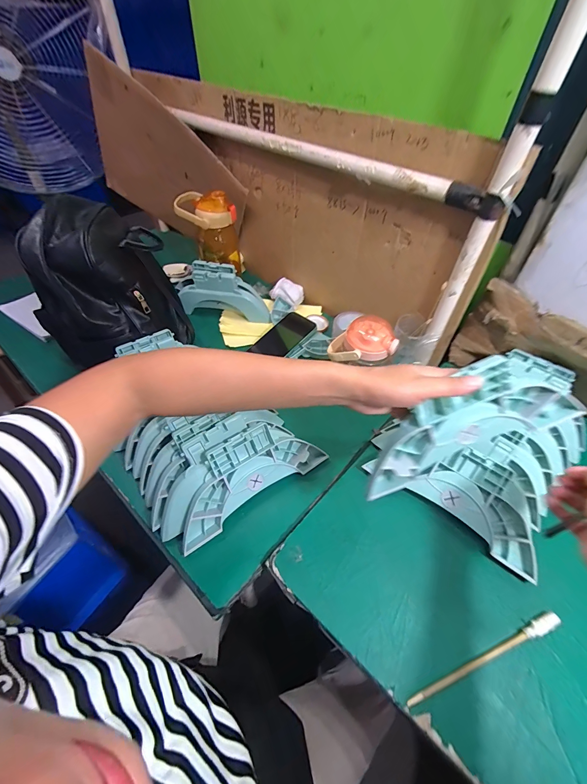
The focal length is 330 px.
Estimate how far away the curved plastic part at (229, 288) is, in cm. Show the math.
Opposite edges: (179, 298), (269, 308)
Real size ≈ 21.8 cm
Size in pixels = √((269 - 179)² + (308 - 298)²) = 91 px
Distance from the camera = focal length · real size / size in pixels = 330 · 21.8 / 91 = 79.1 cm
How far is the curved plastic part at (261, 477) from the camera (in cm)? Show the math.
Opposite edges: (182, 550), (323, 451)
Real size ≈ 26.6 cm
Size in pixels = √((323 - 182)² + (550 - 451)²) = 172 px
Distance from the camera = focal length · real size / size in pixels = 330 · 26.6 / 172 = 51.0 cm
